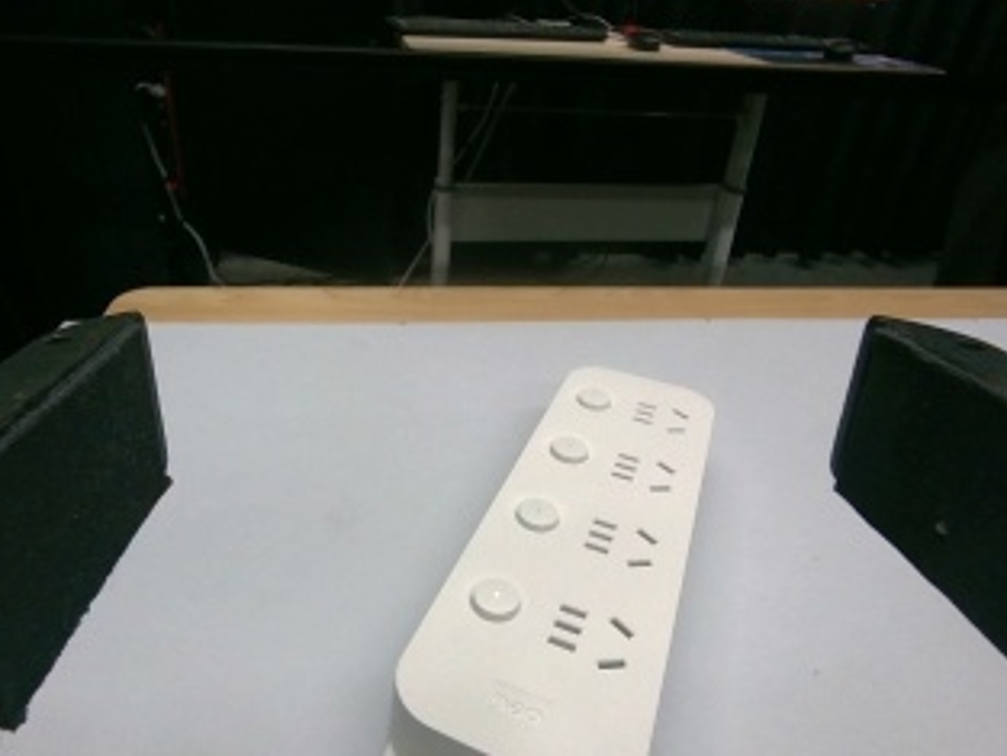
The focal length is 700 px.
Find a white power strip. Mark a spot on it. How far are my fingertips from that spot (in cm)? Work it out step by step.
Where the fingertips would meet: at (509, 382), depth ~ 11.2 cm
White power strip: at (529, 673), depth ~ 19.1 cm
Ahead = object depth - fingertip depth = 19.1 - 11.2 = 7.9 cm
Right of the fingertips ~ 1.2 cm
Down from the fingertips ~ 8.1 cm
Straight-line distance = sqrt(ahead**2 + right**2 + down**2) = sqrt(7.9**2 + 1.2**2 + 8.1**2) = 11.4 cm
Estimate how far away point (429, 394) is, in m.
0.373
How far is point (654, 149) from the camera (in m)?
2.182
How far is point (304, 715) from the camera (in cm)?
20.8
